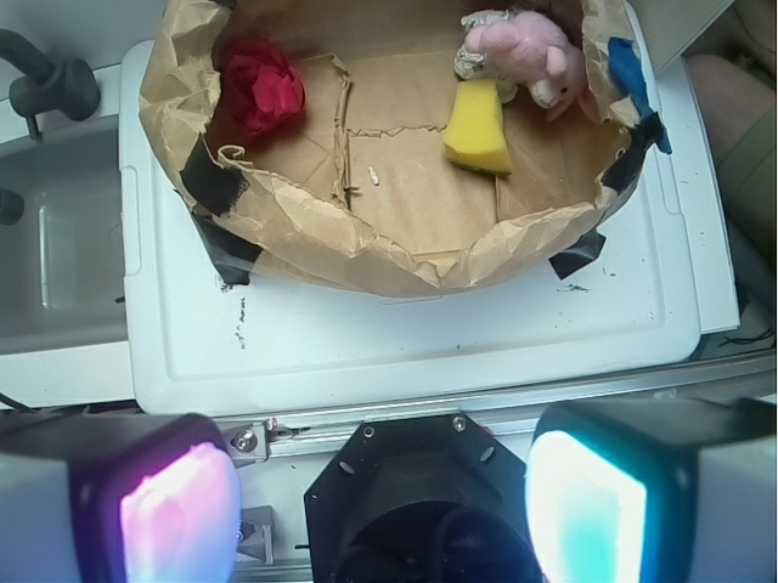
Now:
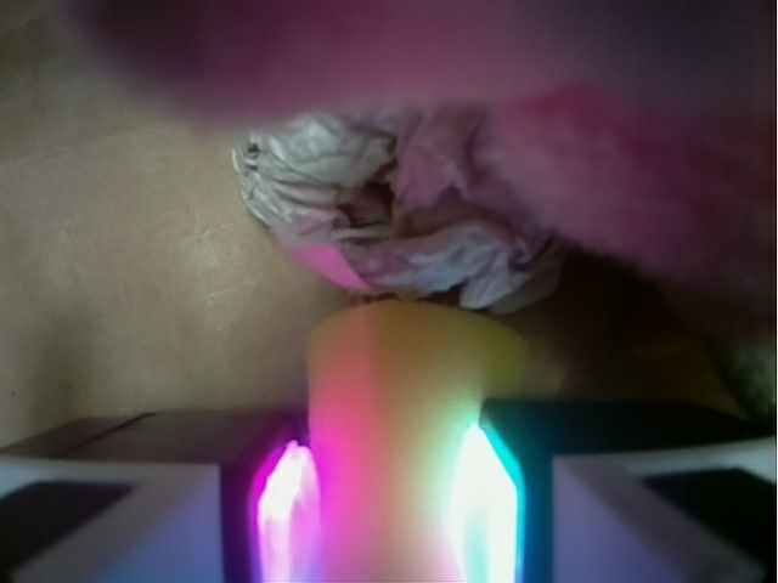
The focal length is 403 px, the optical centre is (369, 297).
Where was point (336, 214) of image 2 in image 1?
[472, 69]
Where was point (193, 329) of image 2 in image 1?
[439, 92]
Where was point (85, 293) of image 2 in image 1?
[420, 83]
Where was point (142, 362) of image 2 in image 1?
[429, 97]
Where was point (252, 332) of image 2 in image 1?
[451, 95]
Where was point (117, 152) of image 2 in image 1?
[429, 58]
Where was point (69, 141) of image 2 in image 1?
[419, 55]
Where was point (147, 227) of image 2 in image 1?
[433, 73]
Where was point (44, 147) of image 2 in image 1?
[414, 56]
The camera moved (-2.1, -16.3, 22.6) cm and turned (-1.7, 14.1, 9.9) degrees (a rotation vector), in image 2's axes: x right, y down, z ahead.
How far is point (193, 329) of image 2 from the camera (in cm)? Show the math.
Same point in image 1: (439, 92)
Lens distortion: small
With the camera's turn undone = (439, 92) rotated by (1.7, -14.1, -9.9) degrees = (302, 77)
Parallax in y = 77 - 329 = -252 px
Pixels from centre = 77 - 297 = -220 px
Depth = (focal length * move down - pixels from centre * move ahead) / parallax = (403 * (-16.3) - (-220) * 22.6) / (-252) = (-6568.9 - (-4972)) / (-252) = -1596.9 / (-252) = 6.3 cm
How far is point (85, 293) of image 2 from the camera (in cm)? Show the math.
Same point in image 1: (420, 83)
Lens distortion: too large to triangulate
Depth ~ 5.5 cm
